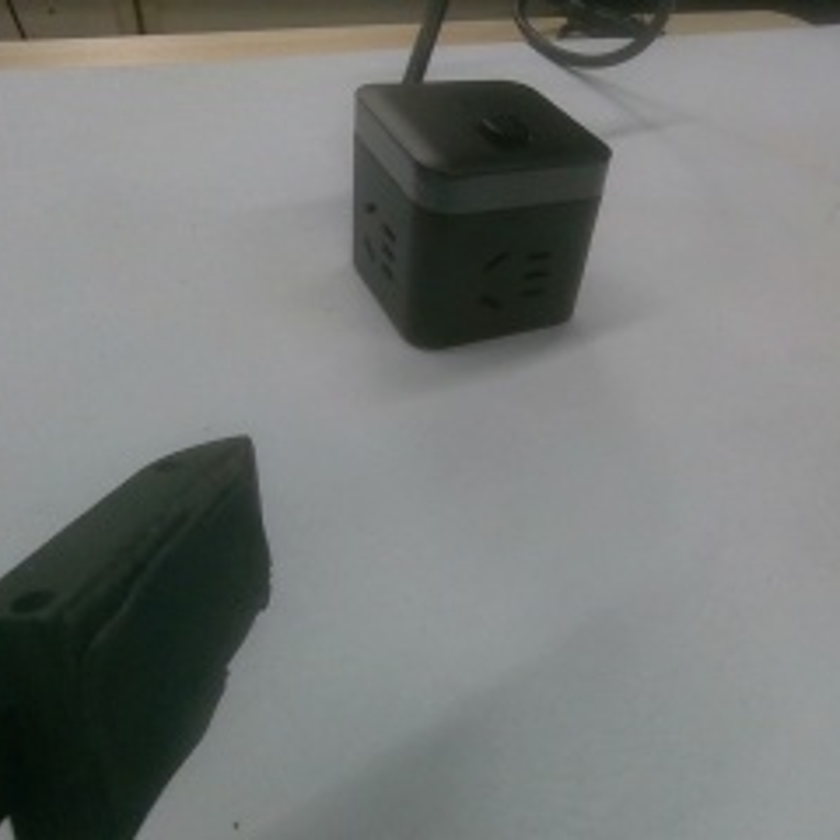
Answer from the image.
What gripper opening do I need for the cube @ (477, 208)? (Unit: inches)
2.9 in
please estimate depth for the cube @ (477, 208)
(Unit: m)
0.199 m
